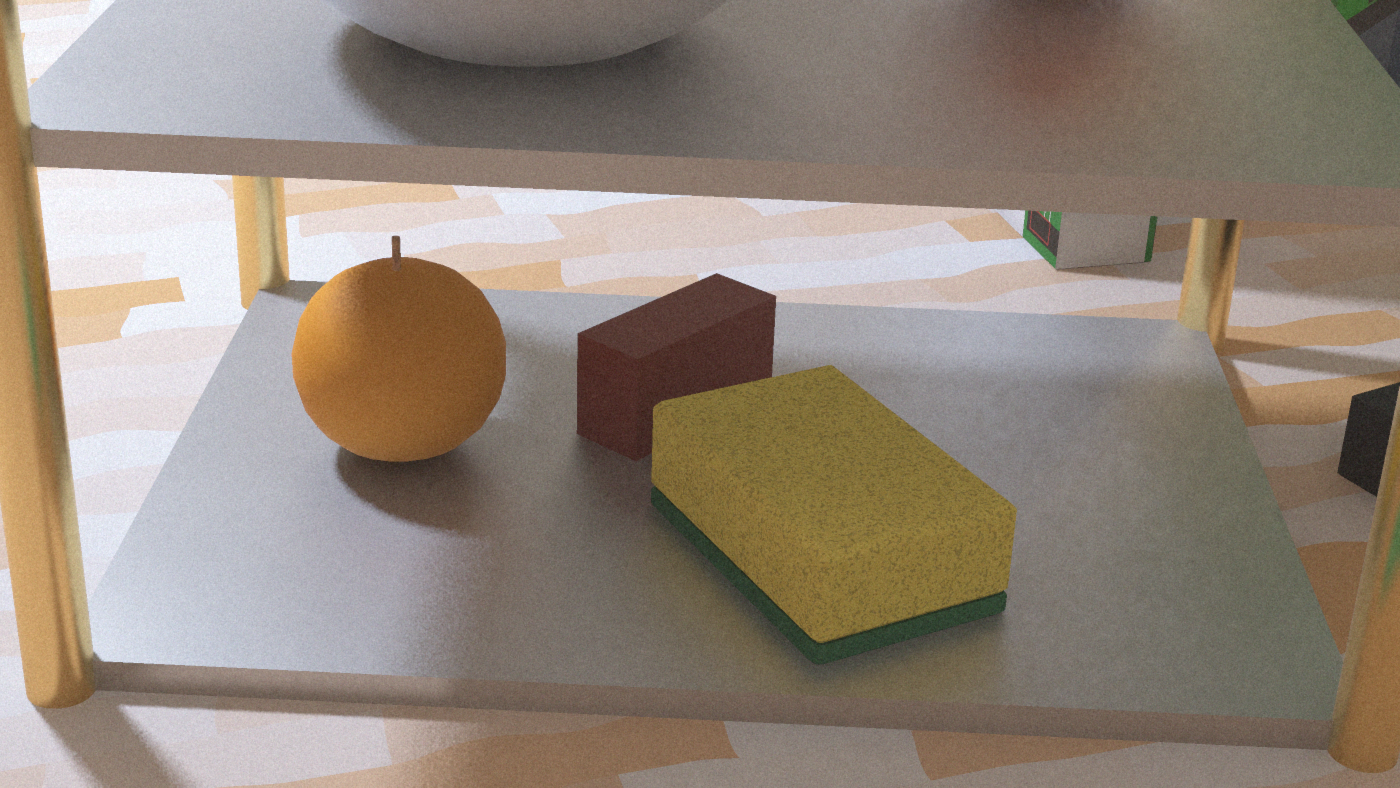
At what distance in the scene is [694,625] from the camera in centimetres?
55.9

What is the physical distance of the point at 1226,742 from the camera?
535 millimetres

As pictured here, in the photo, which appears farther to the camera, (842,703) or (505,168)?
(842,703)

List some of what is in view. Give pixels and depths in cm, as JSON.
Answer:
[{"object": "sponge", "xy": [831, 512], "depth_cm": 54.8}]

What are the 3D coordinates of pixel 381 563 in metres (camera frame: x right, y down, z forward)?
(-0.088, 0.047, 0.582)

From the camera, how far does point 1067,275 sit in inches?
31.37

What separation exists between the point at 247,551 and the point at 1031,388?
0.26 meters

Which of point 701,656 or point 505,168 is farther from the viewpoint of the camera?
point 701,656

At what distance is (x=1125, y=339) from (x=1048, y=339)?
1.06 inches

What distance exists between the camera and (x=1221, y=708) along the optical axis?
0.53m

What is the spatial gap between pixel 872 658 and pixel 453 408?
145 mm

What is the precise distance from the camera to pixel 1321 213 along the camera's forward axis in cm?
46.9

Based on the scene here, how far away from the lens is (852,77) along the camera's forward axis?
20.54 inches

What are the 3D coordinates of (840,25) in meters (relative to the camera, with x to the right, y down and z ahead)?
(0.037, -0.097, 0.560)

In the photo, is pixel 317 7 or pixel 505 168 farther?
pixel 317 7

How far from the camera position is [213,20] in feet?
1.79

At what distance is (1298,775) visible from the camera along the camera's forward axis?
1.722 ft

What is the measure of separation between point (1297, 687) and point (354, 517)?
0.860ft
